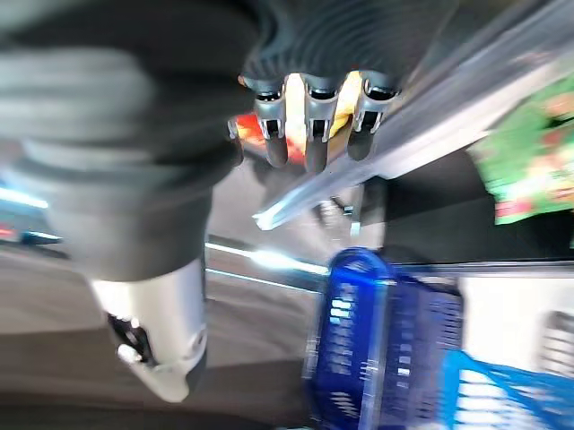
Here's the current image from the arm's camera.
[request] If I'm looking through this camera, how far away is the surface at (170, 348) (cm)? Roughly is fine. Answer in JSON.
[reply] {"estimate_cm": 10}
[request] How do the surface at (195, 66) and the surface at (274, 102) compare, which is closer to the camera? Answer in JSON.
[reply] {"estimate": "surface at (195, 66)"}
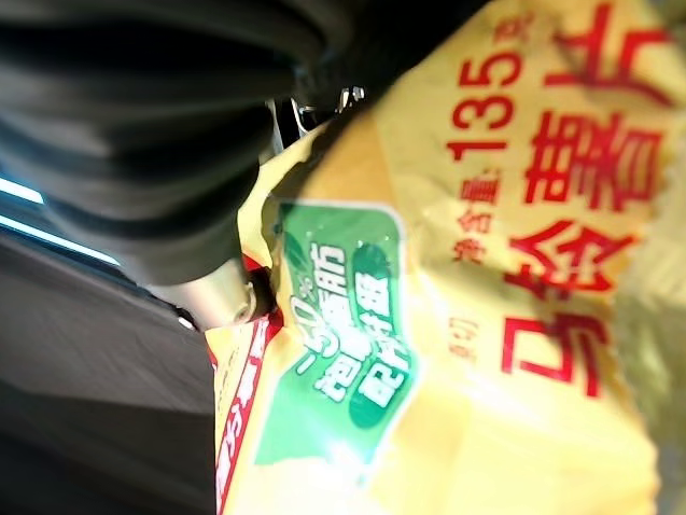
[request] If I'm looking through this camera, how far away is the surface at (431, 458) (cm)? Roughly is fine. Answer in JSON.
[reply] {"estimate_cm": 7}
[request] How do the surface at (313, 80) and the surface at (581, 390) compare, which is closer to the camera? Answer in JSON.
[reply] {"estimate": "surface at (581, 390)"}
